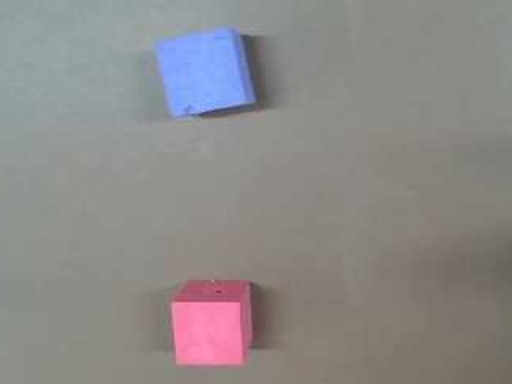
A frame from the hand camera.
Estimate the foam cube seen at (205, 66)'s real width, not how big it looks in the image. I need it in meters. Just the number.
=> 0.067
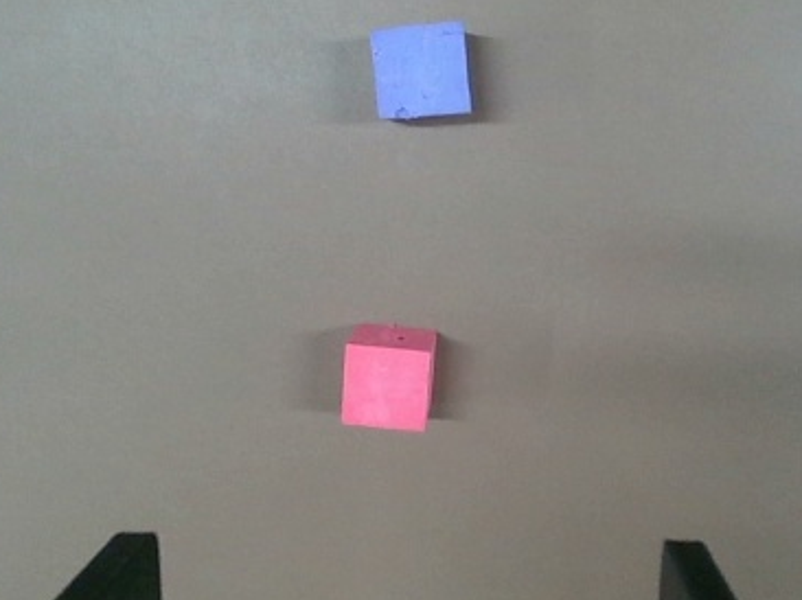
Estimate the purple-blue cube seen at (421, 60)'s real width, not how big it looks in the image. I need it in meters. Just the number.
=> 0.060
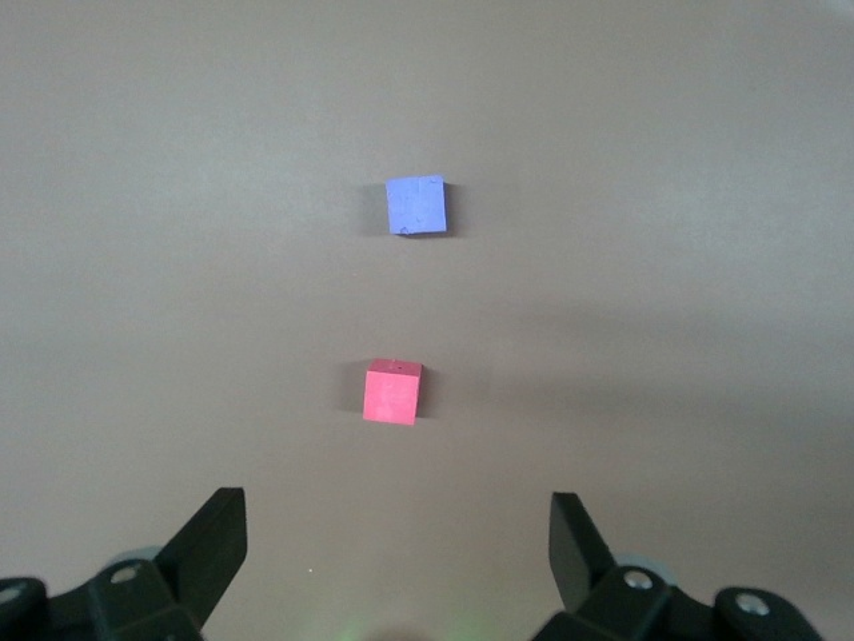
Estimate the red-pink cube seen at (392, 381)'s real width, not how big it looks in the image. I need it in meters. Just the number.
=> 0.058
